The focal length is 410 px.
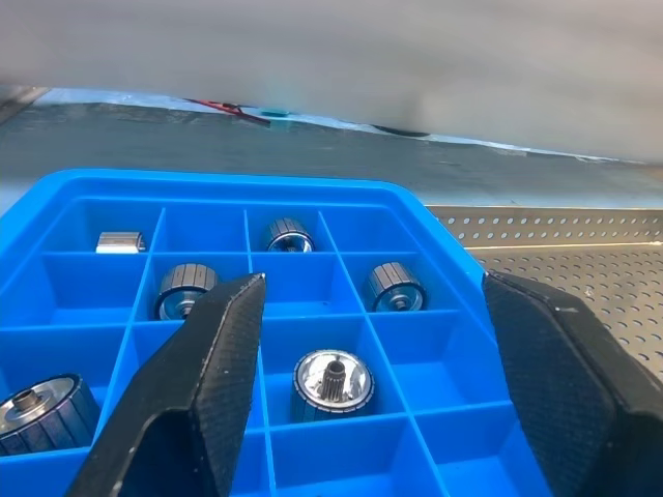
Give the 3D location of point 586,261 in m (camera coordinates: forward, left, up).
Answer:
(0.378, -0.242, -0.006)

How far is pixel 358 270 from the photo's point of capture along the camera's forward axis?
240mm

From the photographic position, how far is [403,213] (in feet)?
0.892

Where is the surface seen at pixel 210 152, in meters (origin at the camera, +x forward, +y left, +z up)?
(0.485, 0.147, 0.124)

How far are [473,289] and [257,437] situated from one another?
0.405 feet

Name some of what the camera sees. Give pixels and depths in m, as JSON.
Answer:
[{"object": "roller", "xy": [332, 382], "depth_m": 0.161}]

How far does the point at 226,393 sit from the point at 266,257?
0.512ft

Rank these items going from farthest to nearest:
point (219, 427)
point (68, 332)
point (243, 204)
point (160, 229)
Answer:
point (243, 204) → point (160, 229) → point (68, 332) → point (219, 427)

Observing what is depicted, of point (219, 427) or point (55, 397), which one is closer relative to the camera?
point (219, 427)

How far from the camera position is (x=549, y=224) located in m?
0.395

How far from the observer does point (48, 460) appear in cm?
11.6

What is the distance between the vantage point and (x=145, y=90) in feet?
1.857

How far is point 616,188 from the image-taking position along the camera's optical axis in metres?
0.578

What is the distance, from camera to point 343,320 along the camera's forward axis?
18.9cm

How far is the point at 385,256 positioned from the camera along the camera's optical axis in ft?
0.795

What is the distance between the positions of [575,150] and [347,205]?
2.067ft

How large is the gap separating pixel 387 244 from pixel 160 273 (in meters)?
0.147

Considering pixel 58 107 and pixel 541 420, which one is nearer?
pixel 541 420
